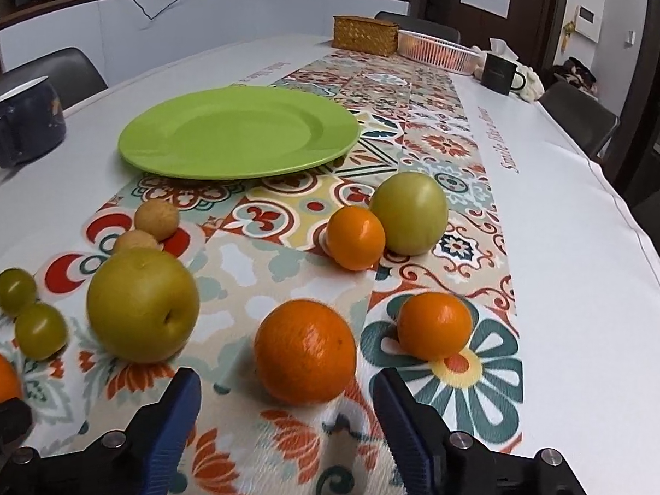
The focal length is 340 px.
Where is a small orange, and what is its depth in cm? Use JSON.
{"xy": [304, 343], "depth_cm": 11.4}
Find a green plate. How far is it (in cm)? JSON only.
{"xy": [231, 131], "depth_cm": 29.6}
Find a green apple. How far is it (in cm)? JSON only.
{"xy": [143, 301], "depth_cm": 11.5}
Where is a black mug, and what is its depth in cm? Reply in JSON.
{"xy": [28, 126], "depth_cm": 25.7}
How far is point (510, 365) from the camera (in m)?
0.146
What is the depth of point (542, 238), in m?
0.224
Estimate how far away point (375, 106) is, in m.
0.389
